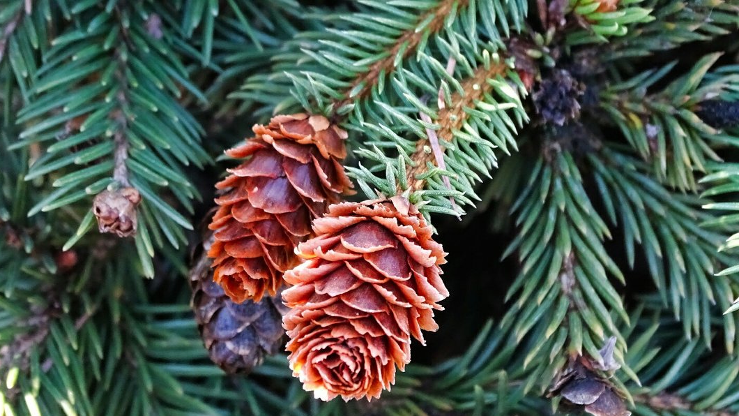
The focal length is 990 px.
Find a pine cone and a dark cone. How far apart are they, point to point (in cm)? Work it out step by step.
Pine cone: pixel (362, 297), depth: about 17.9 cm
Dark cone: pixel (232, 318), depth: about 21.2 cm
Difference across the image: about 2.7 cm
Depth difference = 21.2 - 17.9 = 3.3 cm
Straight-line distance = sqrt(difference across the image^2 + depth difference^2) = sqrt(2.7^2 + 3.3^2) = 4.3 cm
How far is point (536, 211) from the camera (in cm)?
21.3
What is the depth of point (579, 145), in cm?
22.1
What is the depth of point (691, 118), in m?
0.209
